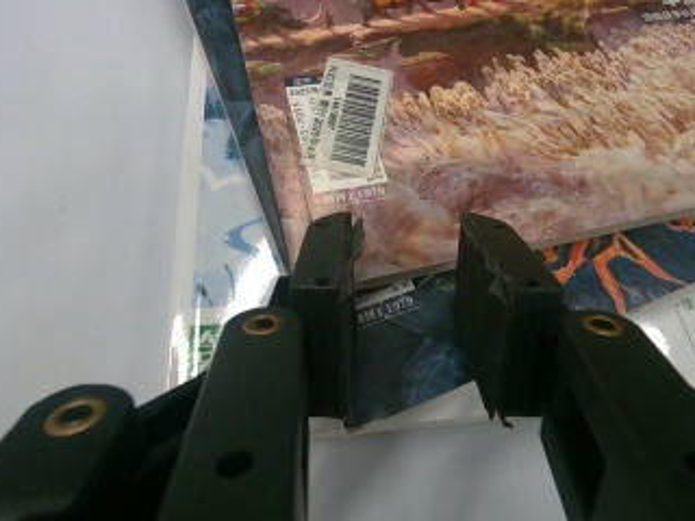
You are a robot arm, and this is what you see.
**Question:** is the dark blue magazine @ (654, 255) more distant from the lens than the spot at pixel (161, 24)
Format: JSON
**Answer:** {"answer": false}

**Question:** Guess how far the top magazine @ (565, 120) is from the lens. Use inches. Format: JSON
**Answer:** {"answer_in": 5.4}

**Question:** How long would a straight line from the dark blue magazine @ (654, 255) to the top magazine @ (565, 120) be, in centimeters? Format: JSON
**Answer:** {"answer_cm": 4.7}

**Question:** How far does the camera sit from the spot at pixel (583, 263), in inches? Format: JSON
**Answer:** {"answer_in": 4.9}

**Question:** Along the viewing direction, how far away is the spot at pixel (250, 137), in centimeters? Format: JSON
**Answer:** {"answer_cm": 13.2}

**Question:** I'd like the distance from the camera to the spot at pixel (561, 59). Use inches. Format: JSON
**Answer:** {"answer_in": 5.8}

